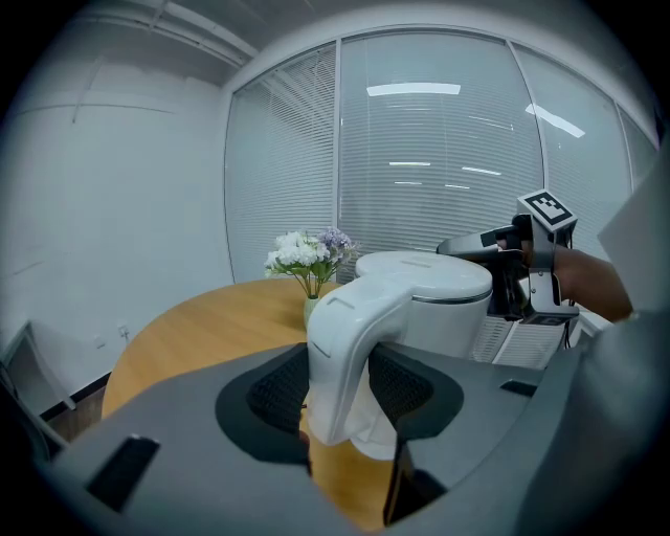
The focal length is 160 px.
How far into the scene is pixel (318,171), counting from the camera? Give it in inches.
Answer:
30.6 inches
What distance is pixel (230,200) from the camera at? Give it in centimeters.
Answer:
109.1 centimeters
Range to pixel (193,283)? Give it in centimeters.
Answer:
106.1 centimeters
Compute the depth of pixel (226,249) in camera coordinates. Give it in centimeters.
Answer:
123.1 centimeters
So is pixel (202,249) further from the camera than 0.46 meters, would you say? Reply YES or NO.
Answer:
YES
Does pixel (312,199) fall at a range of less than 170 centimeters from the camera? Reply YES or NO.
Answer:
YES
